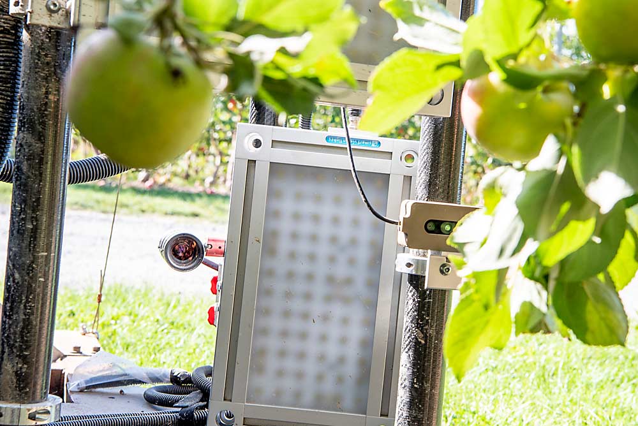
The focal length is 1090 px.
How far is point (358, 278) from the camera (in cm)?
144.0
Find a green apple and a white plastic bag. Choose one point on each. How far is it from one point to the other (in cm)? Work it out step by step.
Green apple: pixel (137, 99), depth ~ 61.4 cm
White plastic bag: pixel (113, 374), depth ~ 181.1 cm
Offset in the image plane ~ 40.9 cm
Depth offset = 181.1 - 61.4 = 119.7 cm
Straight-line distance = sqrt(offset in the image plane**2 + depth offset**2) = sqrt(40.9**2 + 119.7**2) = 126.5 cm
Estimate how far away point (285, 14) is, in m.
0.623
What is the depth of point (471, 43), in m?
0.644
